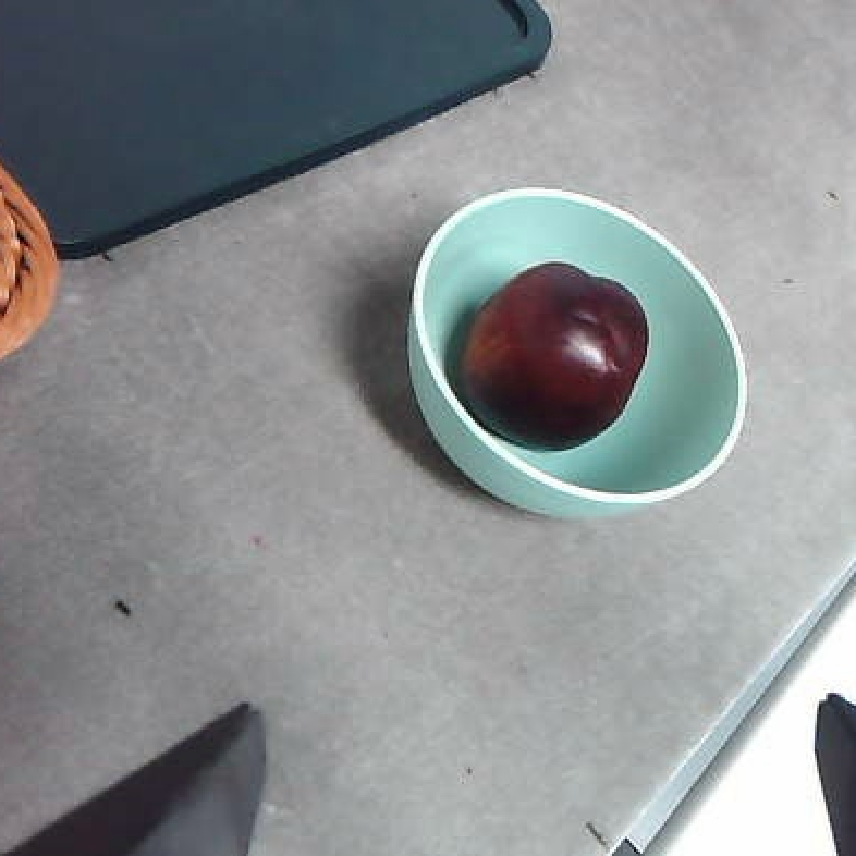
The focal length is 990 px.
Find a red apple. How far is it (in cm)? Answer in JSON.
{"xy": [558, 340], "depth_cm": 31.5}
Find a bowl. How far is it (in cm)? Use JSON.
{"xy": [674, 434], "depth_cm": 35.4}
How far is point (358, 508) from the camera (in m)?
0.329
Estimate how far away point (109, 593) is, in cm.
28.6
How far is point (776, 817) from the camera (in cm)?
34.2
